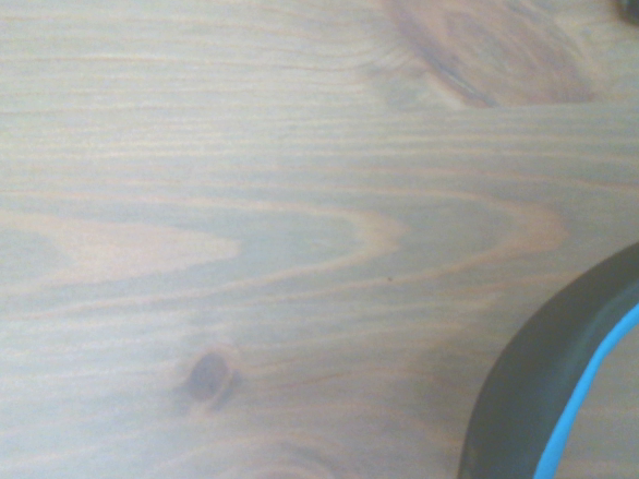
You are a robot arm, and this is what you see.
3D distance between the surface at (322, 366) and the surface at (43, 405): 69 millimeters
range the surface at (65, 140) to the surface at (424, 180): 90 millimeters
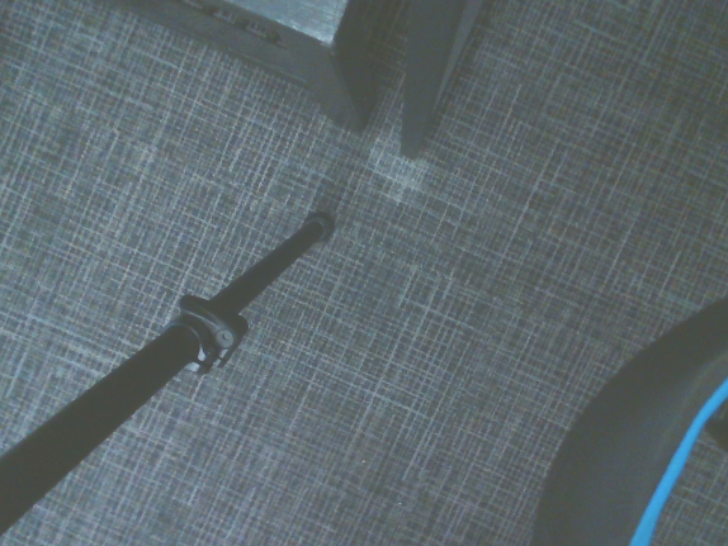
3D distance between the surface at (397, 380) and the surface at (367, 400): 40 millimeters
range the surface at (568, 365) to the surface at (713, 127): 292 millimeters
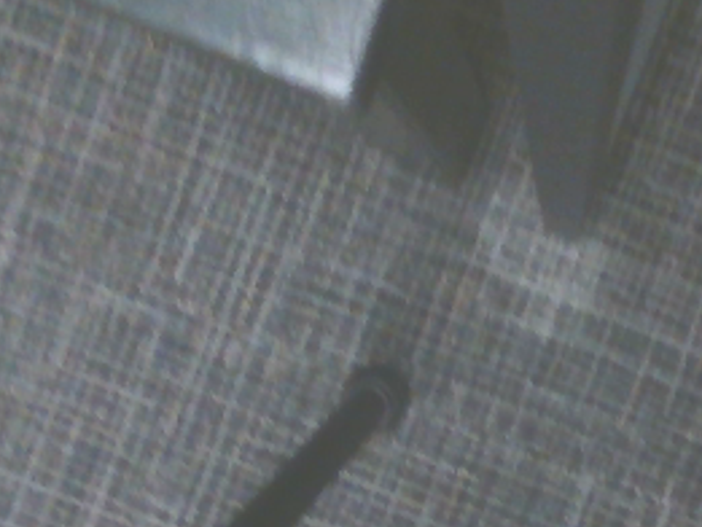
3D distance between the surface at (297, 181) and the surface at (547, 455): 183 millimeters
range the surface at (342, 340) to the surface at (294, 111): 115 millimeters
